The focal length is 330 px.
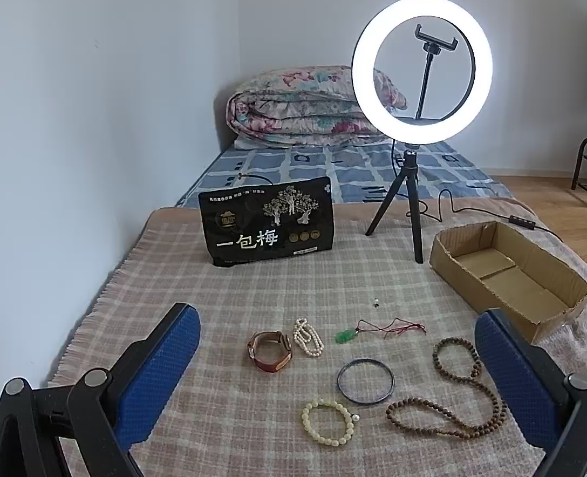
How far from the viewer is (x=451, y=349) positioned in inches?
15.55

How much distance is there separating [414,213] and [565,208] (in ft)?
4.992

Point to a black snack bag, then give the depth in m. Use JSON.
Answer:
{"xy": [267, 230], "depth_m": 0.596}

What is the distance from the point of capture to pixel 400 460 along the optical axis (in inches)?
10.90

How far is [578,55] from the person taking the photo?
51.91 inches

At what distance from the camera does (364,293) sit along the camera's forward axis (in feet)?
1.699

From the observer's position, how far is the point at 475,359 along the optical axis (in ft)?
1.217

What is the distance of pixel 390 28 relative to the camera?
0.401 metres

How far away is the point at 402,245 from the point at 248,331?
0.349 metres

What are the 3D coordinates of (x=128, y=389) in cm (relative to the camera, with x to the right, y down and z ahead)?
(-4.3, 3.9, 7.1)

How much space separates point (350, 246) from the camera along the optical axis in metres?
0.641

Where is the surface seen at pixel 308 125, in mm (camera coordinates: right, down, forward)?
(55, -459, 1301)

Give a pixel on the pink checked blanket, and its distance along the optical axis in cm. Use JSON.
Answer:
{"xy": [225, 467], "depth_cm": 28.7}

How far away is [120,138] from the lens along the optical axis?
615 millimetres

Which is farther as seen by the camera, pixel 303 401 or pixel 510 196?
pixel 510 196

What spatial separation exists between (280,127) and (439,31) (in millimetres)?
934

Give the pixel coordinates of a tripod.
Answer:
(422, 68)

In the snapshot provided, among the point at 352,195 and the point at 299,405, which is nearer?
the point at 299,405

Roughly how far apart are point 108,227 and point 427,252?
2.062ft
